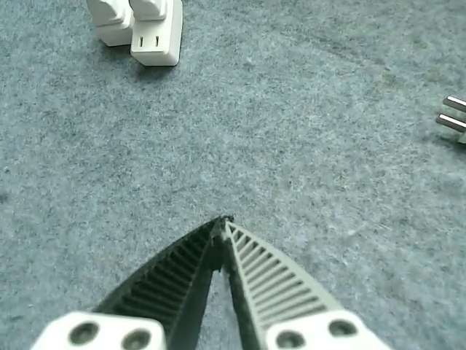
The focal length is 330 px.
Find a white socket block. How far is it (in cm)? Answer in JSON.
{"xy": [156, 43], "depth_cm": 22.3}
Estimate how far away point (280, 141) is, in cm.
20.3
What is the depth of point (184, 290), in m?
0.094
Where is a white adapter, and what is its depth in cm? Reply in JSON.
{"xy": [112, 14], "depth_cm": 22.6}
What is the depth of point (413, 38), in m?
0.201
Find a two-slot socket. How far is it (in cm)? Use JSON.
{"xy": [141, 38], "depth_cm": 22.5}
